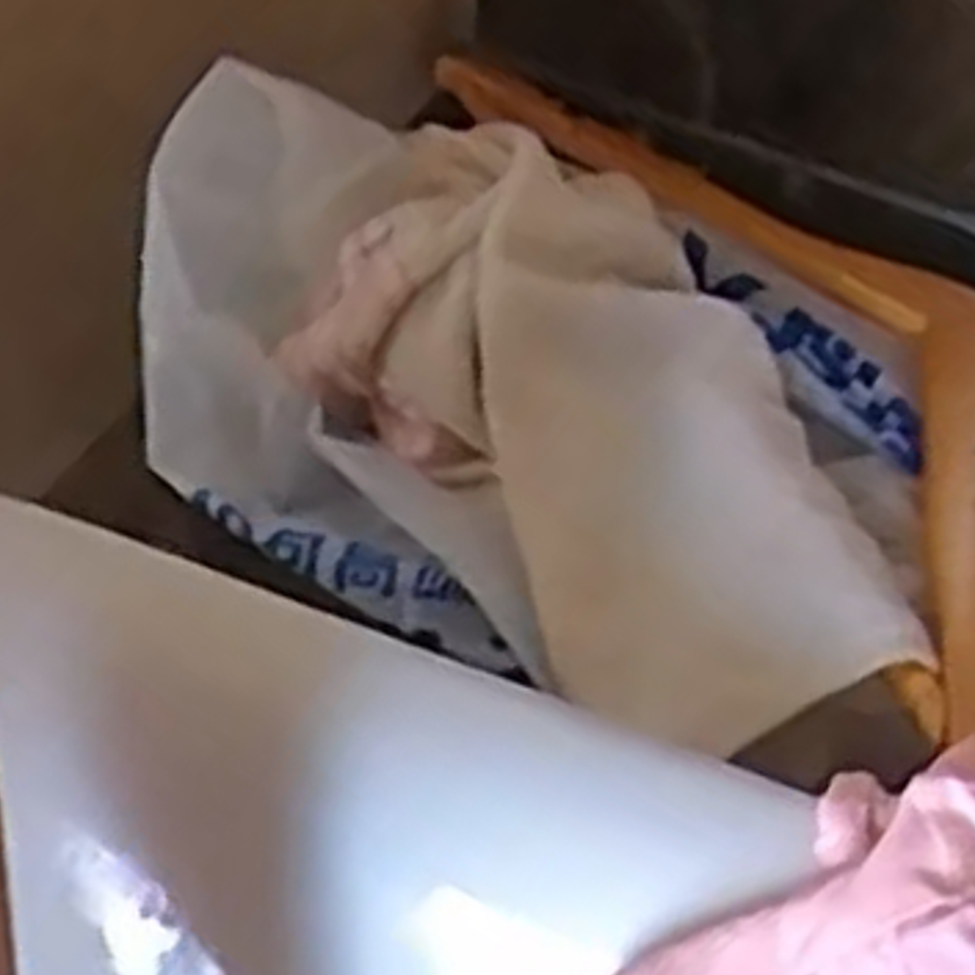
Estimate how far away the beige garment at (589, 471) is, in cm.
55.8
